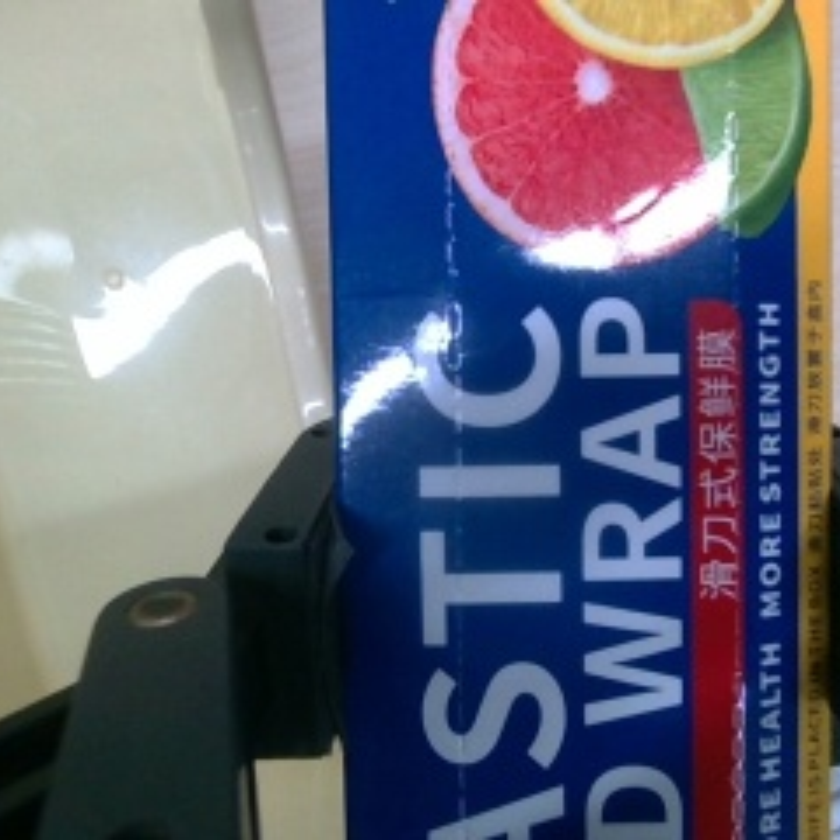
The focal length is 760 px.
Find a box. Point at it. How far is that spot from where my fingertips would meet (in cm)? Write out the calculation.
Where the fingertips would meet: pixel (558, 470), depth ≈ 11.4 cm
Box: pixel (579, 155), depth ≈ 8.1 cm
Forward = object depth - fingertip depth = 8.1 - 11.4 = -3.3 cm
Right of the fingertips ≈ 0.0 cm
Down from the fingertips ≈ -3.6 cm
Total distance = √(forward² + right² + down²) = √((-3.3)² + 0.0² + (-3.6)²) = 4.9 cm
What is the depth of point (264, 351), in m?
0.33
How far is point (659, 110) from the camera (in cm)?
8.1
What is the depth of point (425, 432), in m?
0.08
